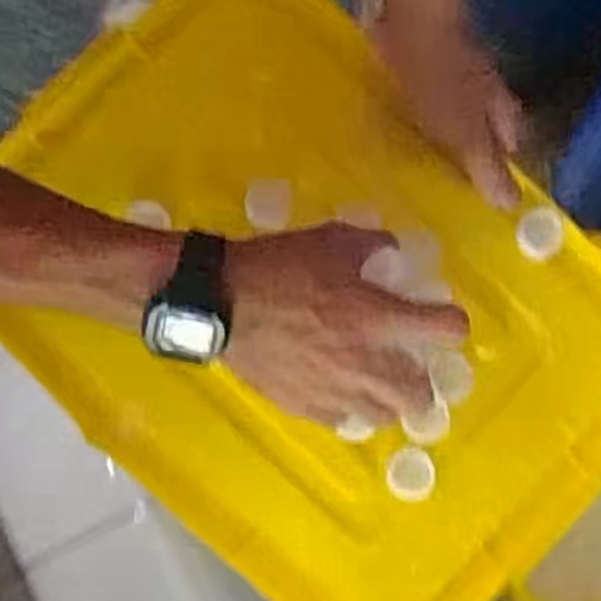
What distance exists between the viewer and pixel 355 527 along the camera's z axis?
55.8cm

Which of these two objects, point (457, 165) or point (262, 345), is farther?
point (457, 165)

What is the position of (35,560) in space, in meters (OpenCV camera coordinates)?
(-0.387, 0.380, 1.354)

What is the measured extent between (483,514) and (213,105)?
0.305 m

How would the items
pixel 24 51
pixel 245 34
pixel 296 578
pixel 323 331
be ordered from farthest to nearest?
pixel 24 51 > pixel 245 34 > pixel 296 578 > pixel 323 331

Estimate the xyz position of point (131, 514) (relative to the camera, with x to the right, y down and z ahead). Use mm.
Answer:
(-262, 331, 1438)

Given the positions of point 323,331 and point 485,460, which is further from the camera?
point 485,460

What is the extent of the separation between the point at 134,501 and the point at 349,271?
1052 millimetres

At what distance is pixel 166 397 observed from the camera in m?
0.563

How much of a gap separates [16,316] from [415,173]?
253 mm

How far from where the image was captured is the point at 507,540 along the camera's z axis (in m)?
0.561

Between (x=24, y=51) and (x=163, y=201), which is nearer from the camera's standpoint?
(x=163, y=201)

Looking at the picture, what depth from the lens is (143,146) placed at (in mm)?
584

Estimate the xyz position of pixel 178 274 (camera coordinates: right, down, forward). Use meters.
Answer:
(-0.061, -0.013, 0.467)

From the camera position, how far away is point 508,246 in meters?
0.583

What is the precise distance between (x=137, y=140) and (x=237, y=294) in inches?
6.41

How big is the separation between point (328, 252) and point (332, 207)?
8.9cm

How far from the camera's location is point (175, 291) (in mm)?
464

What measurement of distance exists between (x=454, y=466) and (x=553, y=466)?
0.061 m

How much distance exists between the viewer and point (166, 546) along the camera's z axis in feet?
4.696

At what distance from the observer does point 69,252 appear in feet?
1.532

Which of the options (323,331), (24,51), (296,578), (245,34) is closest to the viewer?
(323,331)

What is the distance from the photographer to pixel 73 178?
22.55 inches
